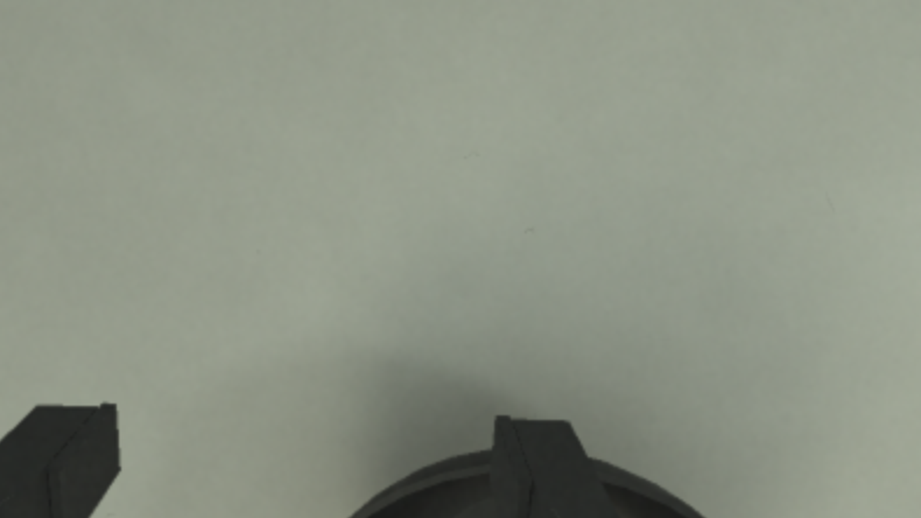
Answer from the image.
Tell me the sideways offset of the spot at <840, 50> relative to the end effector.
Options: right 157 millimeters | left 157 millimeters
Answer: right 157 millimeters
in gripper frame, up/down to the spot at <357, 75>?
Options: up 54 millimeters | down 54 millimeters
Answer: up 54 millimeters
Along the approach direction, how far must the gripper still advance to reach the spot at <357, 75>?
Options: 65 millimeters | 143 millimeters | 313 millimeters | 30 millimeters
Answer: 143 millimeters
